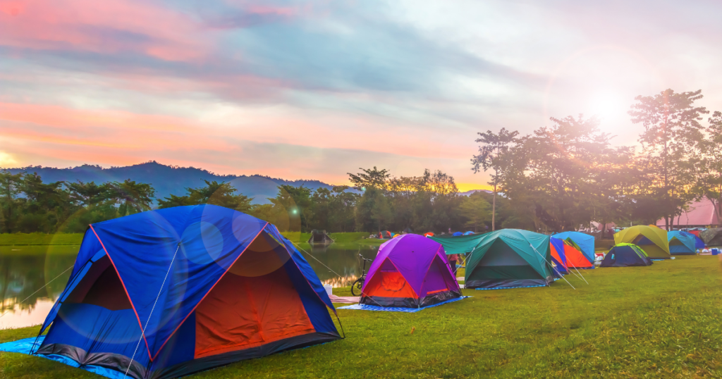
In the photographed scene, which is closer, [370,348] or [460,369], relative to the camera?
[460,369]

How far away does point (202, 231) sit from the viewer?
6867 millimetres

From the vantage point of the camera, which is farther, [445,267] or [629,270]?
[629,270]

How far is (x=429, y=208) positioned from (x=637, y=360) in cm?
7472

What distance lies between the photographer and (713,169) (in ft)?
121

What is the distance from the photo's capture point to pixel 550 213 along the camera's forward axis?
42188 mm

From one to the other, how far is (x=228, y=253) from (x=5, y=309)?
37.2 ft

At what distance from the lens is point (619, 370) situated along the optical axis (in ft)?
17.9

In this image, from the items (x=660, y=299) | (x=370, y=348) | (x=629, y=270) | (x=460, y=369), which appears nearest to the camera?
(x=460, y=369)

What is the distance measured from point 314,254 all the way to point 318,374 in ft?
125

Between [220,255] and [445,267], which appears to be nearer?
[220,255]

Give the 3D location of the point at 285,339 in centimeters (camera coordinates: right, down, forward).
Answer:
(-126, 250, 707)

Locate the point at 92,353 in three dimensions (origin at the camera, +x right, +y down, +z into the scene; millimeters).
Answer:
(-3992, 2439, 6312)

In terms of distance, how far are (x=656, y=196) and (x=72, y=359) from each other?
44.9m

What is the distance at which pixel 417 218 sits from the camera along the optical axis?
259ft

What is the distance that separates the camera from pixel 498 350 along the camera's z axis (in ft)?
22.4

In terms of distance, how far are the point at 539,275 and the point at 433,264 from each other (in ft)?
17.4

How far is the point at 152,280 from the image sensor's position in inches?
243

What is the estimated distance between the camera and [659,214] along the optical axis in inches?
1634

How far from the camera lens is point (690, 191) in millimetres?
38312

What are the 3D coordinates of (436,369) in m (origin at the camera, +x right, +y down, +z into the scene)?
(1.07, 2.53, 5.96)

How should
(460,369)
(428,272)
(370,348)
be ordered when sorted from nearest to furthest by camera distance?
(460,369) → (370,348) → (428,272)

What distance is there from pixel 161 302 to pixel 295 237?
70.1 metres
